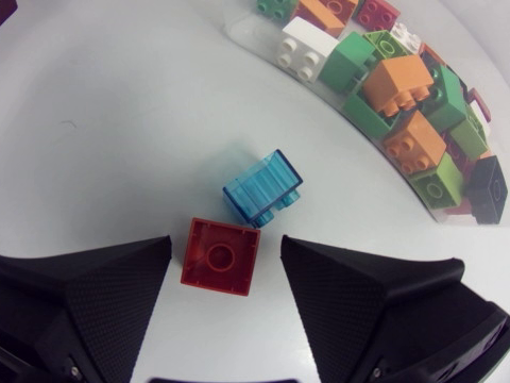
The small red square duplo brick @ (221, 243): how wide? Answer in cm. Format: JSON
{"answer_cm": 3.1}
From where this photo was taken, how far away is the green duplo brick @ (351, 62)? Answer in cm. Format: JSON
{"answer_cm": 10.1}
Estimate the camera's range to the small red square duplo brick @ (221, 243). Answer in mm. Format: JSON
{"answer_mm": 109}
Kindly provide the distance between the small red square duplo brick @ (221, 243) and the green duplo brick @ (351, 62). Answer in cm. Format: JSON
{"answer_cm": 11.0}
